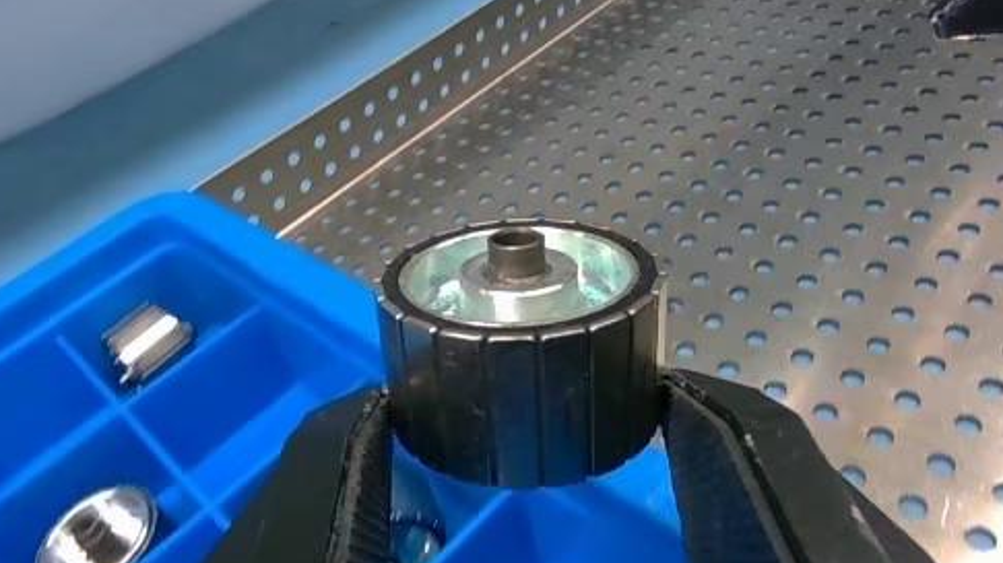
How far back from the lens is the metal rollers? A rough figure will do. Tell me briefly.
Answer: Approximately 3 in.
